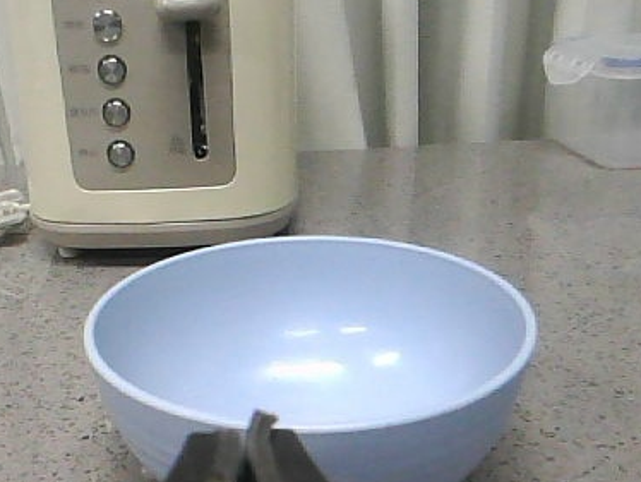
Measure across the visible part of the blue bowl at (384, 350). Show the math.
Physical span ≈ 12.5 cm
Edges: (89, 317), (509, 409)
Apparent span = √((509 − 89)² + (409 − 317)²) = 430 px
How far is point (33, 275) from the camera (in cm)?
45.4
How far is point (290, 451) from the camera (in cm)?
10.6
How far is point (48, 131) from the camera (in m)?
0.425
